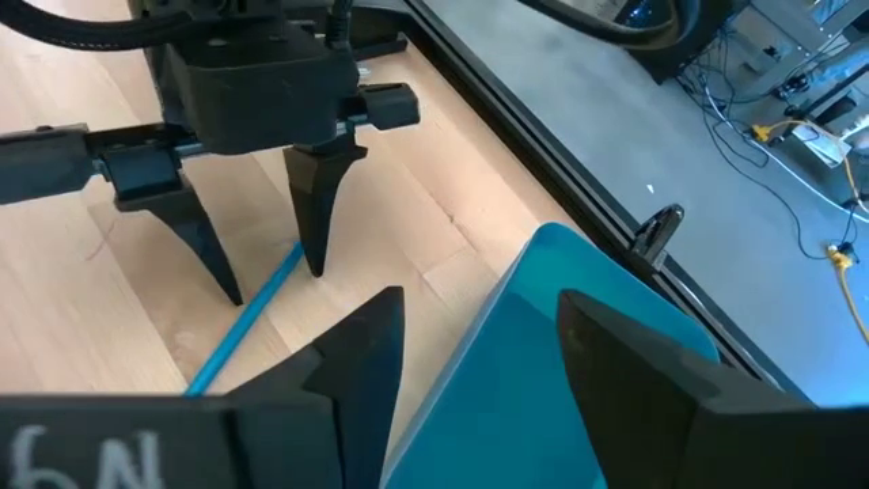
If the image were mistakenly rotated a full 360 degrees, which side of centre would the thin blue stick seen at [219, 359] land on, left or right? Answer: left
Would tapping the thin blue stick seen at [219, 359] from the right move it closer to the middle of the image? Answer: no
